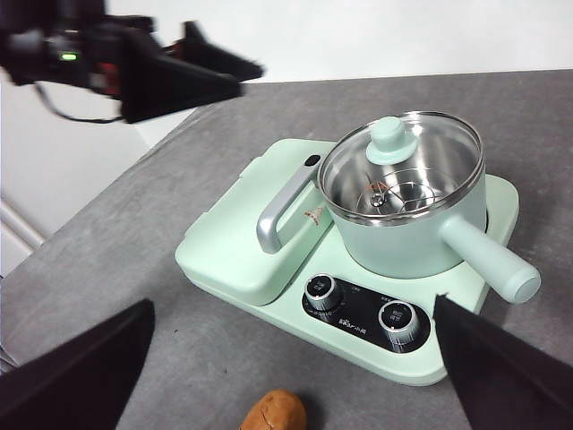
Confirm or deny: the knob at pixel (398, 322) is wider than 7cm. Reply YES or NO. NO
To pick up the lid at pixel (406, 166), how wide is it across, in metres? 0.096
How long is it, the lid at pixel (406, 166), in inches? 6.0
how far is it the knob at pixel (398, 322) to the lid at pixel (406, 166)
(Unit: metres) 0.144
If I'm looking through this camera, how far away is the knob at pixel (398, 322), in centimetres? 35.4
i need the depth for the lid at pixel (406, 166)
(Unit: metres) 0.385
